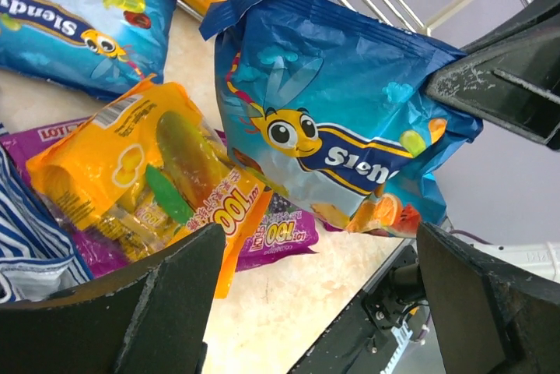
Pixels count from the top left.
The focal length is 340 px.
Someone directly in front of the camera, looking back at it, wants to face the blue-and-white striped cloth at <36, 266>. Should they turn left or right? right
Does the part of the orange candy bag at <138, 177> fall inside the right half of the frame? no
If a crop mistakenly cut the part of the purple candy bag at <26, 143> out of the photo, which half was removed, right or left? left
If air were blown at the blue-and-white striped cloth at <36, 266> from the outside inward toward the photo's middle, which way would the blue-and-white striped cloth at <36, 266> be pushed, right or left? right
